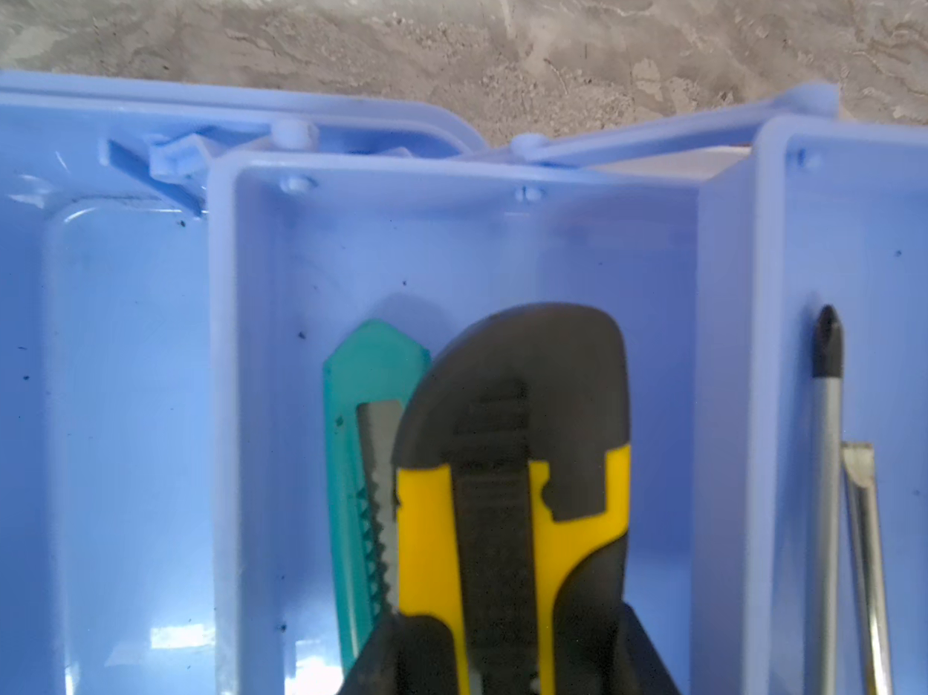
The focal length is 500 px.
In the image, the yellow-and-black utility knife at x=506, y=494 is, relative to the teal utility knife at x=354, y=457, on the right.
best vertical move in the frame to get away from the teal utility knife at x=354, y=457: down
